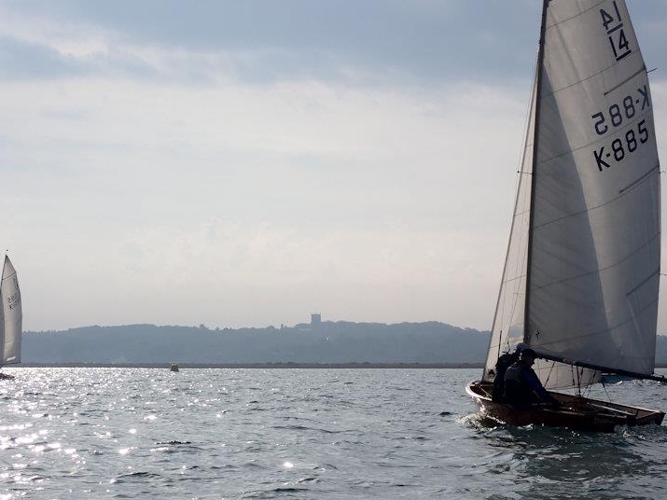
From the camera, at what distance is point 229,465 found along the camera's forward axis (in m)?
24.9

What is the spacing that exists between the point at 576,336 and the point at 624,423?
3.35m

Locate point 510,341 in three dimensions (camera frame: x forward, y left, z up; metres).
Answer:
(32.87, -6.29, -3.26)

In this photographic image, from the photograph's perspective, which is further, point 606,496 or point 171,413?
point 171,413

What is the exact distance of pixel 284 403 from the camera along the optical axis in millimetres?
55004

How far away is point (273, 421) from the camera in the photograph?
39816mm

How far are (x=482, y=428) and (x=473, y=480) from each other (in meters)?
11.0

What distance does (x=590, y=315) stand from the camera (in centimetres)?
3055

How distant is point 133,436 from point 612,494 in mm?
18486

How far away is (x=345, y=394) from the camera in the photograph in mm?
69124

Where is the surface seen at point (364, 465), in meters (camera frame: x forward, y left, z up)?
(24.72, -0.82, -5.77)

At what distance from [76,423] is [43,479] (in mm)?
16790

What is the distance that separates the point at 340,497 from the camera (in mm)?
19937

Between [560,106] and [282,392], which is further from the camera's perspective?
[282,392]

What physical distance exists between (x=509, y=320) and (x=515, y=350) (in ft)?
6.81

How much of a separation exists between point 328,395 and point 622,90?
39.8m

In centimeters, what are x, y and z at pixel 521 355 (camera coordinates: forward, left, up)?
(3037, -615, -347)

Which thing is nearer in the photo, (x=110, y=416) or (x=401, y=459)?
(x=401, y=459)

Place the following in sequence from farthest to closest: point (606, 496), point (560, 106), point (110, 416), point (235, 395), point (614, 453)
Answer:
point (235, 395) > point (110, 416) > point (560, 106) > point (614, 453) > point (606, 496)

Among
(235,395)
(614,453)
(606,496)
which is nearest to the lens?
(606,496)

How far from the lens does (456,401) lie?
56.1 m

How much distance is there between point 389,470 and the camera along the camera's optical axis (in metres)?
23.8

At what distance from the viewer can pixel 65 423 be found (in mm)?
37954
